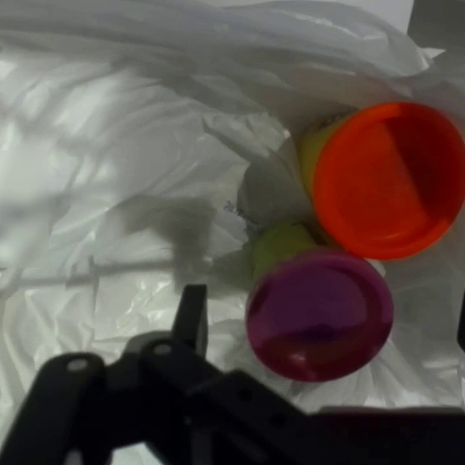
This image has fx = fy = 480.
Let me know whether the purple lid exceeds 3 centimetres in width.

Yep.

Estimate how far from the lens the purple lid is. [centimetres] Don't use digits.

Seventeen centimetres.

